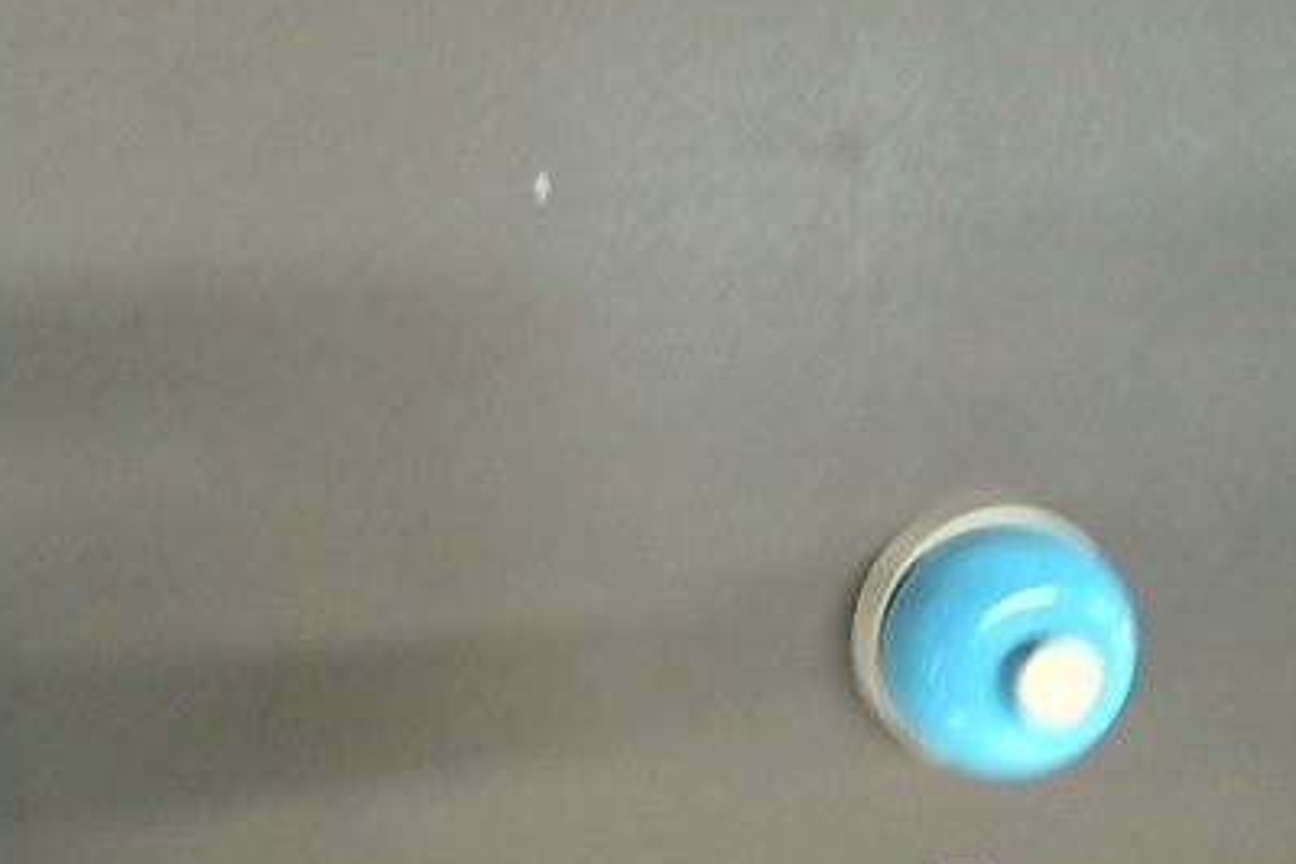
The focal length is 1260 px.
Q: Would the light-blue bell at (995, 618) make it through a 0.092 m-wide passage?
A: yes
